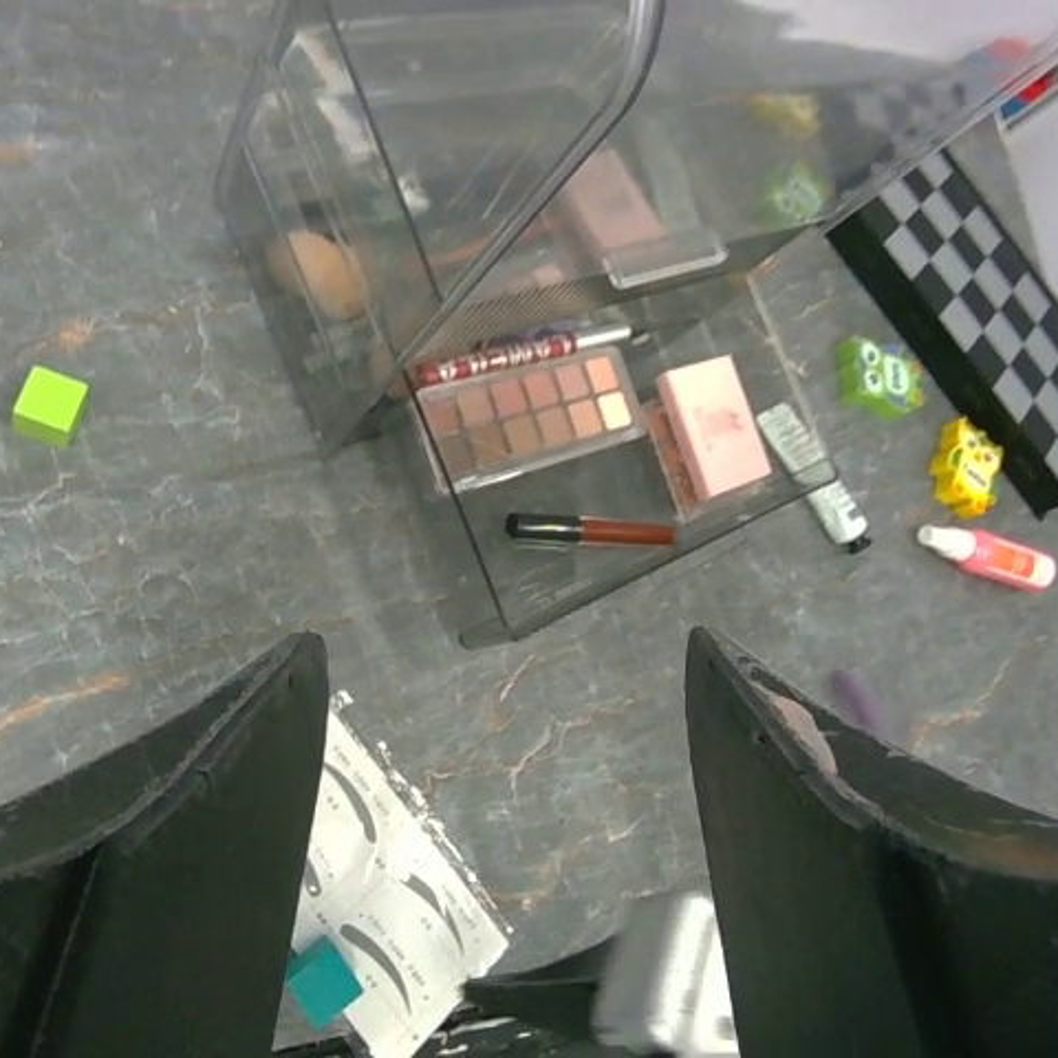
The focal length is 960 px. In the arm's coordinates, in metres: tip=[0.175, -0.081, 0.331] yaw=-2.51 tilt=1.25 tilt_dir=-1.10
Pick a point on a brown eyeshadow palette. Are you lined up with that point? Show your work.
Brown eyeshadow palette: at (516, 419)
Where the gripper would land, going straight down: (183, 787)
Offset right in the picture ~ 0.136 m
Offset up in the picture ~ 0.181 m
Picture right, in the arm's axes = (cos(yaw), sin(yaw)) = (cos(-2.51), sin(-2.51)) = (-0.807, -0.590)
Picture up, in the arm's axes = (-sin(yaw), cos(yaw)) = (0.590, -0.807)
Move = offset right * picture right + offset up * picture up = 0.136 * (-0.807, -0.590) + 0.181 * (0.590, -0.807) = (-0.003, -0.226) m
Target = tip + move = (0.175, -0.081) + (-0.003, -0.226) = (0.172, -0.307) m
Distance to move = sqrt((-0.003)**2 + (-0.226)**2) = 0.226 m
Lined up (within 0.02 m)? 0.226 >= 0.02, so no
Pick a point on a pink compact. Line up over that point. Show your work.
Pink compact: at (704, 397)
Where the gripper would land, going straight down: (183, 787)
Offset right in the picture ~ 0.246 m
Offset up in the picture ~ 0.211 m
Picture right, in the arm's axes = (cos(yaw), sin(yaw)) = (cos(-2.51), sin(-2.51)) = (-0.807, -0.590)
Picture up, in the arm's axes = (-sin(yaw), cos(yaw)) = (0.590, -0.807)
Move = offset right * picture right + offset up * picture up = 0.246 * (-0.807, -0.590) + 0.211 * (0.590, -0.807) = (-0.074, -0.315) m
Target = tip + move = (0.175, -0.081) + (-0.074, -0.315) = (0.101, -0.396) m
Distance to move = sqrt((-0.074)**2 + (-0.315)**2) = 0.324 m
Already lined up (within 0.02 m)? 0.324 >= 0.02, so no
